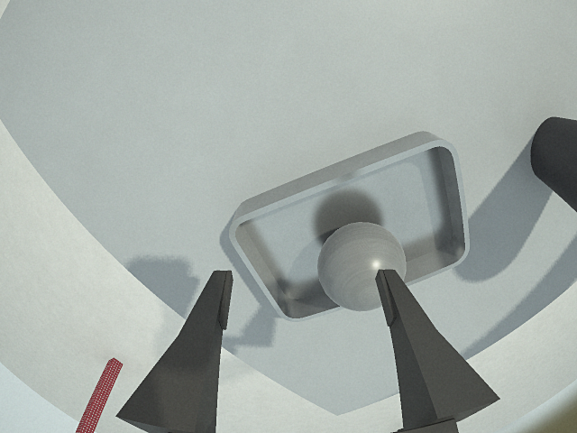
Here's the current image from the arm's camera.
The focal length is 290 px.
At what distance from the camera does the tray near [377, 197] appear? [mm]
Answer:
192 mm
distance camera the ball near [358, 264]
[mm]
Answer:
156 mm
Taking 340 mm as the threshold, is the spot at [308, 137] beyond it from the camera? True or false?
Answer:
false
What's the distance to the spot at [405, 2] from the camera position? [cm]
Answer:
13.4 cm
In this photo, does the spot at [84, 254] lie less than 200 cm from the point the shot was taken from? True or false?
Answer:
true
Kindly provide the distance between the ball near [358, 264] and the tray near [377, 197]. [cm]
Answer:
5.8 cm
